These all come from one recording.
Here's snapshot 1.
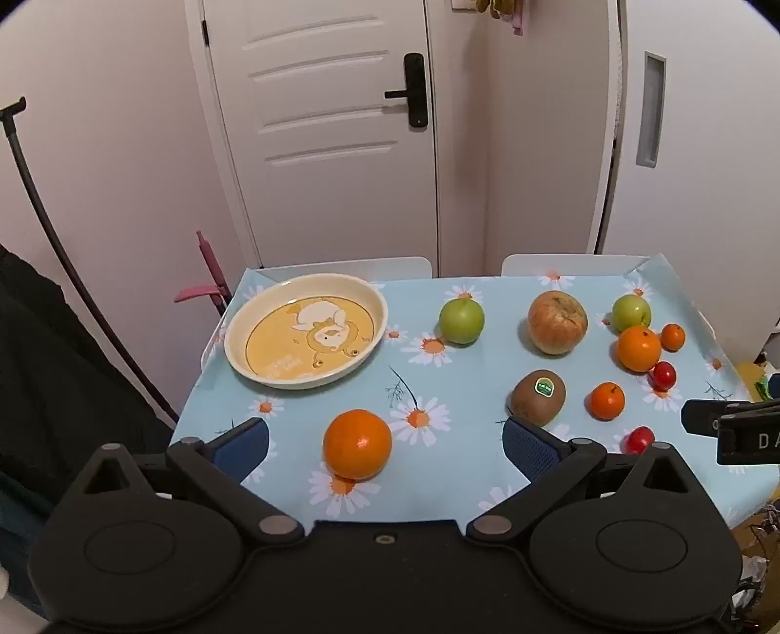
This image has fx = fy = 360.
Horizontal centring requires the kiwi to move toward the left.
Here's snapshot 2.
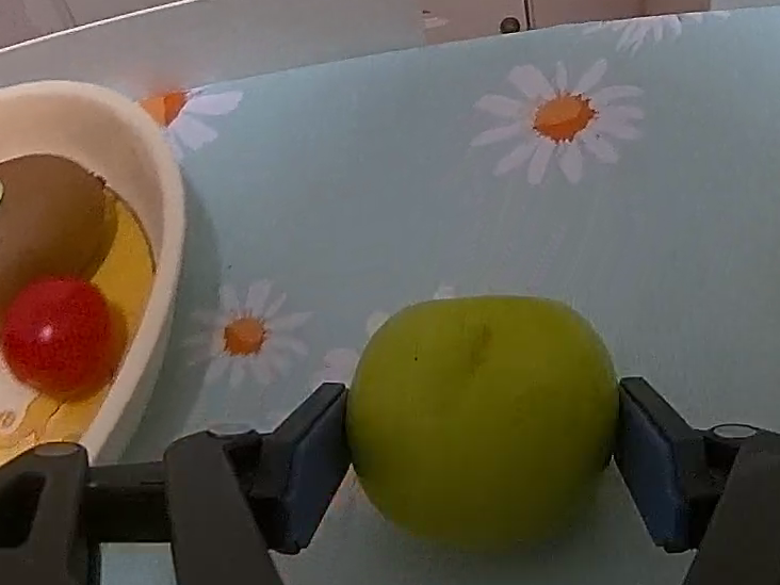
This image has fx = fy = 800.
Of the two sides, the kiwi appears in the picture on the left.
